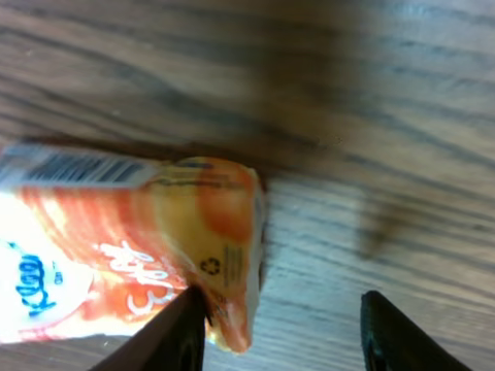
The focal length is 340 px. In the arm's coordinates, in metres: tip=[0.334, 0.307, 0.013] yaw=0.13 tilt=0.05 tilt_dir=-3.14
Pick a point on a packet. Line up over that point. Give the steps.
Packet: at (100, 228)
Going straight down, the gripper lands at: (293, 267)
Error right in the image ≈ -0.048 m
Error up in the image ≈ 0.025 m
Image right, in the arm's axes = (cos(yaw), sin(yaw)) = (cos(0.13), sin(0.13)) = (0.992, 0.130)
Image up, in the arm's axes = (-sin(yaw), cos(yaw)) = (-0.130, 0.992)
Move = error right × image right + error up × image up = -0.048 × (0.992, 0.130) + 0.025 × (-0.130, 0.992) = (-0.051, 0.019) m
New position = tip + move = (0.334, 0.307) + (-0.051, 0.019) = (0.283, 0.326) m
Length of the move = √((-0.051)² + 0.019²) = 0.054 m
Lined up before moving (within 0.02 m)? 0.054 ≥ 0.02, so no
